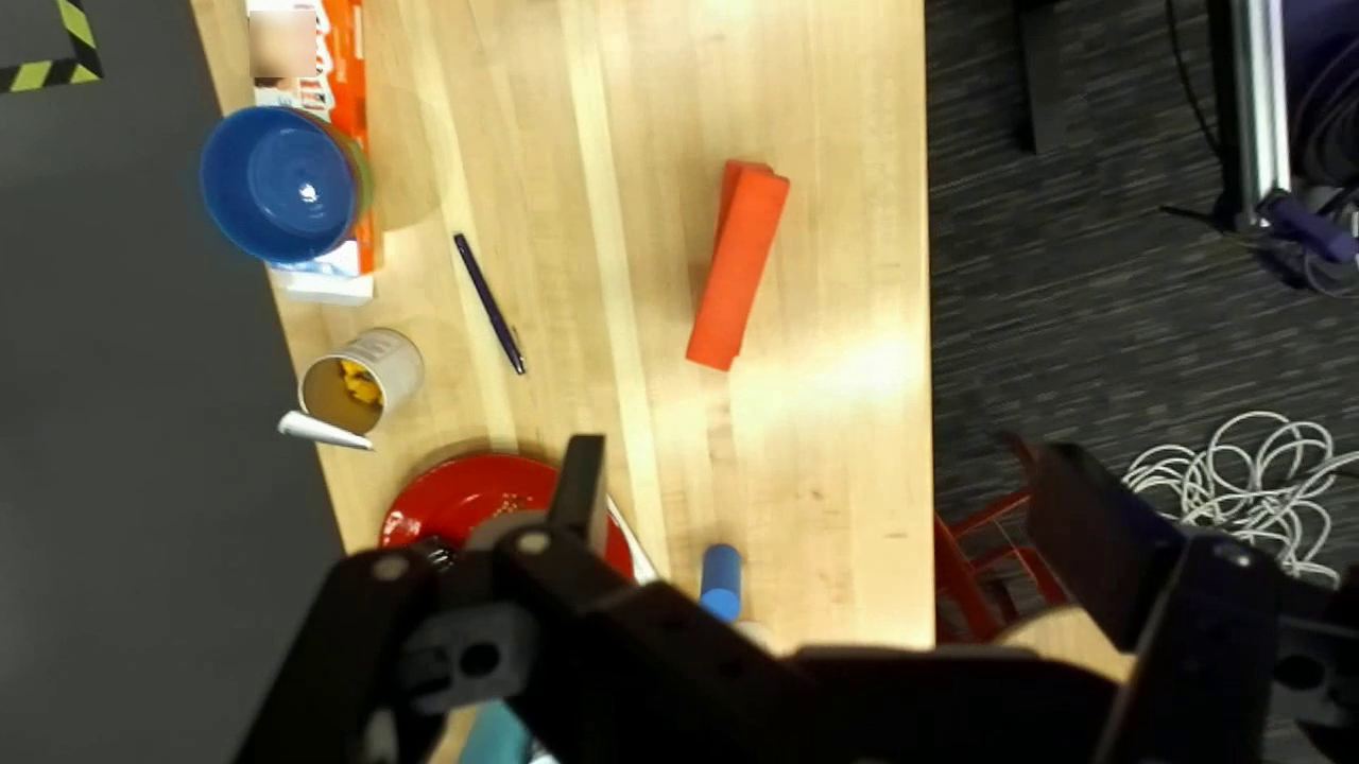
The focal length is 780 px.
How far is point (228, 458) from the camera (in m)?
1.962
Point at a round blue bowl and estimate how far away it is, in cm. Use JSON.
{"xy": [289, 185], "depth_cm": 65.2}
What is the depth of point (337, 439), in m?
0.663
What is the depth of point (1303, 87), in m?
0.687
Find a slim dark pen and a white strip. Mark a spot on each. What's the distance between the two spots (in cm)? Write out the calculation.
Slim dark pen: pixel (488, 302), depth ≈ 71.0 cm
White strip: pixel (321, 430), depth ≈ 65.9 cm
Difference in the image plane ≈ 17.2 cm
Depth difference = 71.0 - 65.9 = 5.1 cm
Straight-line distance = √(difference in the image plane² + depth difference²) = √(17.2² + 5.1²) = 17.9 cm
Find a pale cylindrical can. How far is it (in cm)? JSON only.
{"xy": [395, 364], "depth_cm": 69.5}
